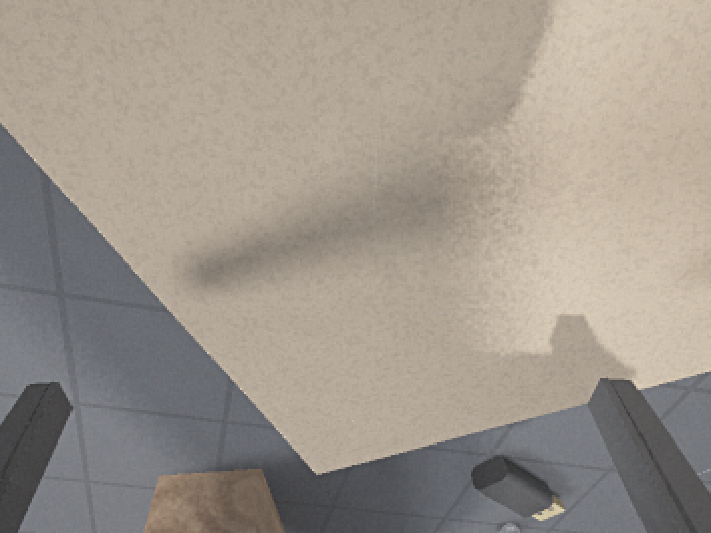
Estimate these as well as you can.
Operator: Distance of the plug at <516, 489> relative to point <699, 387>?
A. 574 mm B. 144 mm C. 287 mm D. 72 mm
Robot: D. 72 mm
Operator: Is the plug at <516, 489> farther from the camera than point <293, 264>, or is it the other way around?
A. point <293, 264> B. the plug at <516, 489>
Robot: B. the plug at <516, 489>
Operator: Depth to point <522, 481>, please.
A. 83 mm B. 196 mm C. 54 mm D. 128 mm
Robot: B. 196 mm
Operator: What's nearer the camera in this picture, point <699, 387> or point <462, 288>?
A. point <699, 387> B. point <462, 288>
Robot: B. point <462, 288>
